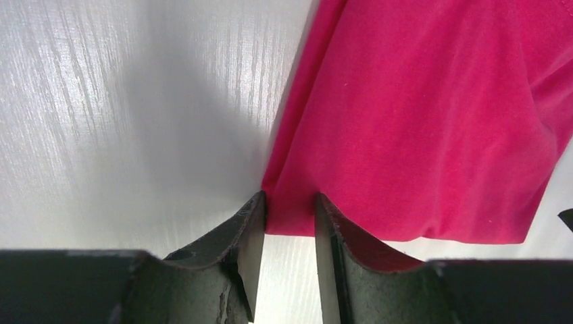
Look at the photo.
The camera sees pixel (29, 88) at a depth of 9.4 centimeters.
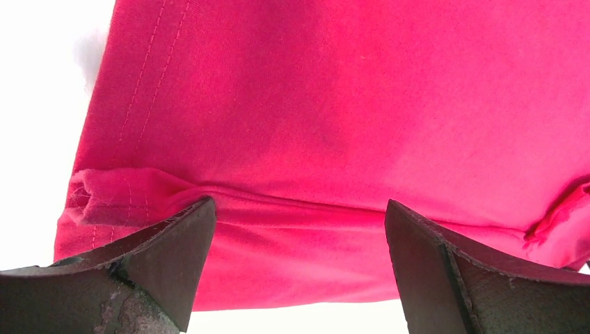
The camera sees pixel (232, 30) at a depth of 11.5 centimeters.
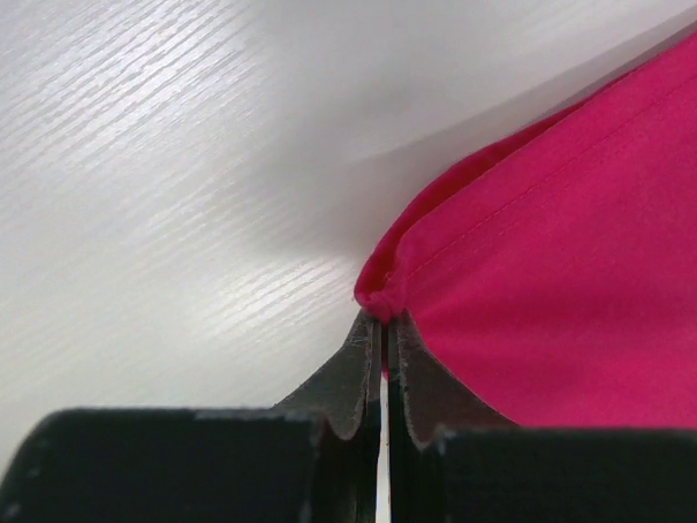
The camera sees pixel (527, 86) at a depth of 15.4 centimeters.
